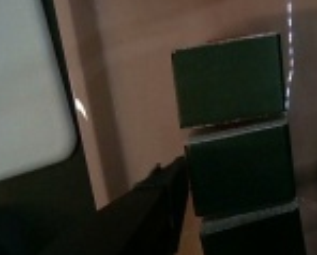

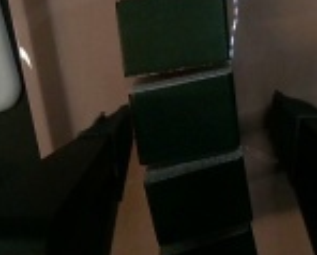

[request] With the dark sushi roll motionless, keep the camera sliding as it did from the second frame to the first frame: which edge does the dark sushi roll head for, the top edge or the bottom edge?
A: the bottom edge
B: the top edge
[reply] A: the bottom edge
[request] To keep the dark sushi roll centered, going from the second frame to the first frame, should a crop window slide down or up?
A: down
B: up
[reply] A: down
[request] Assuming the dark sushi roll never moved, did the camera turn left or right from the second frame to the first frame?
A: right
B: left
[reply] B: left
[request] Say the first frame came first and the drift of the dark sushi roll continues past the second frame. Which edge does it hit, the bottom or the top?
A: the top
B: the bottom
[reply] A: the top
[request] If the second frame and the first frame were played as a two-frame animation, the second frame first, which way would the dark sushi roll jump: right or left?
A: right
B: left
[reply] A: right
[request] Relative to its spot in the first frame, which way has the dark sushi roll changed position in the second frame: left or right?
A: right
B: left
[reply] B: left
